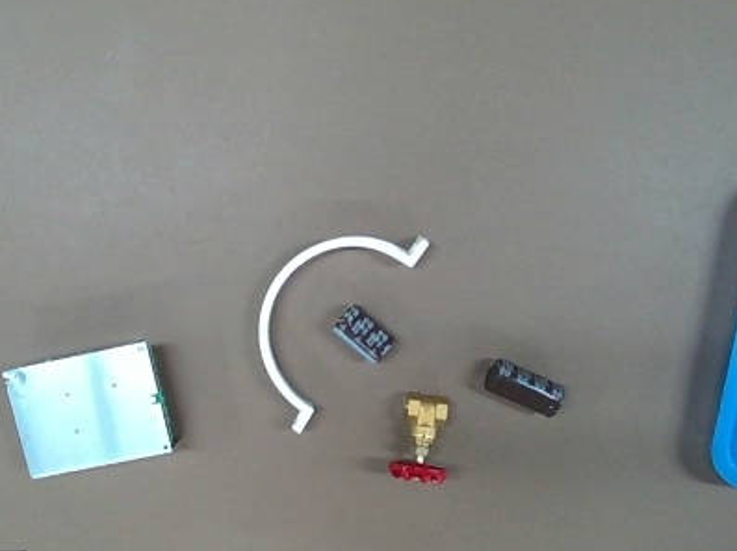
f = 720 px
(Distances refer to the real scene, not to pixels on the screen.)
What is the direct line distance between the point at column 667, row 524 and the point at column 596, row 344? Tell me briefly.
About 7.0 in.
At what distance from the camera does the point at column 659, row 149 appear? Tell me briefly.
I'd estimate 25.5 in.
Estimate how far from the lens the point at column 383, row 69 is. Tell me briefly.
Looks like 24.7 in.
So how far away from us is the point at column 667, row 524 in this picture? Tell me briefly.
Close to 26.2 in.
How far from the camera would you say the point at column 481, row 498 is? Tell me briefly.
25.8 in, roughly.
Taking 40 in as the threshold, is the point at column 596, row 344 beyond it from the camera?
No.
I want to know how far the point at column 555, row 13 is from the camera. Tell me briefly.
Depth: 25.0 in.
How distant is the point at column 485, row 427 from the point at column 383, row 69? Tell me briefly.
Roughly 12.8 in.
